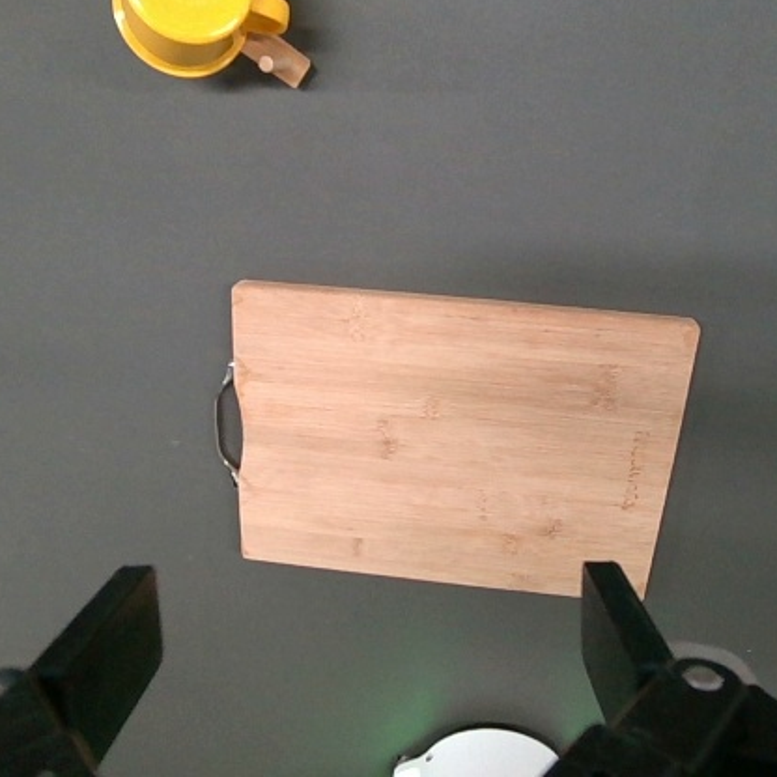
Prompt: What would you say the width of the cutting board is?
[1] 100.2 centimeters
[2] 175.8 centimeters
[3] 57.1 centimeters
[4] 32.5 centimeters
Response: 4

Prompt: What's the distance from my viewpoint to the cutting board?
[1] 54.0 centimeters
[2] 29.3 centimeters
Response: 1

